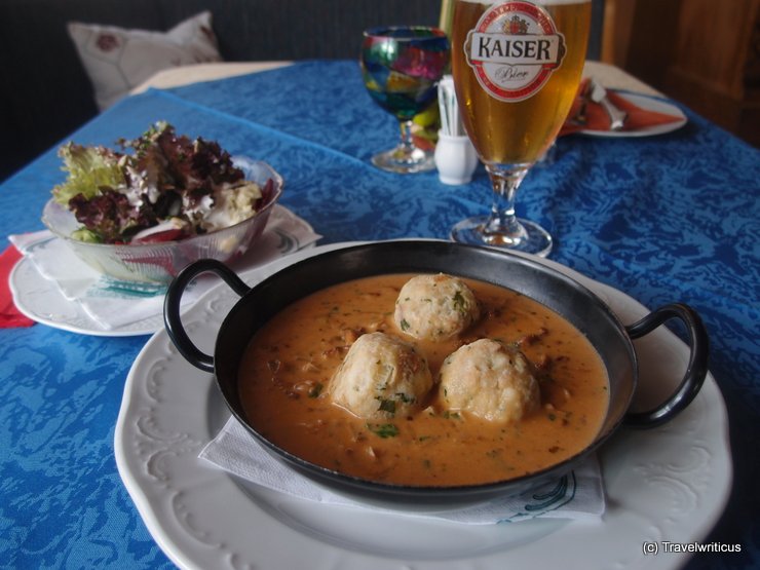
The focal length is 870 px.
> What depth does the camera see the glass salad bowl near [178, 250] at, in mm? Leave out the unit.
519
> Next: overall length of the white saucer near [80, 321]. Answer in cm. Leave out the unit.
18.1
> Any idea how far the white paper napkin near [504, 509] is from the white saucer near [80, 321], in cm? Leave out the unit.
26.9
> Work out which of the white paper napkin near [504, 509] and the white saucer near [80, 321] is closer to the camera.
white paper napkin
